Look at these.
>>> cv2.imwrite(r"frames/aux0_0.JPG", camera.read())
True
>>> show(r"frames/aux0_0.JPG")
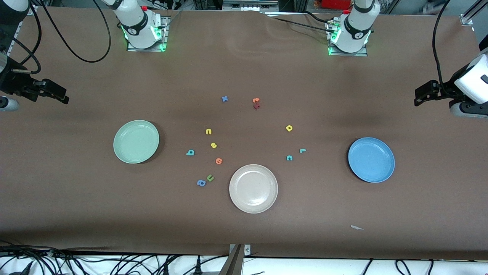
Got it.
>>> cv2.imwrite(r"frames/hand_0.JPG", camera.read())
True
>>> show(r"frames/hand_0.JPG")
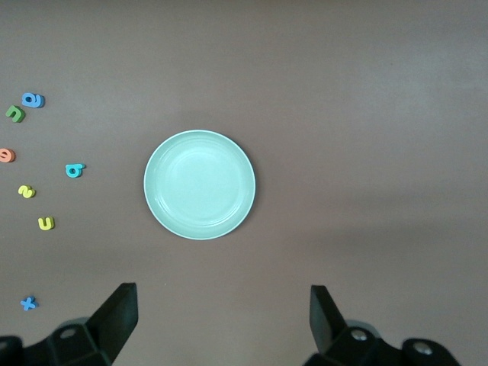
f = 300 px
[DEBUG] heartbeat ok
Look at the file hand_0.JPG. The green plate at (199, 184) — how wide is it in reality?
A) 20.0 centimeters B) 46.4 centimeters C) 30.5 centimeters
A
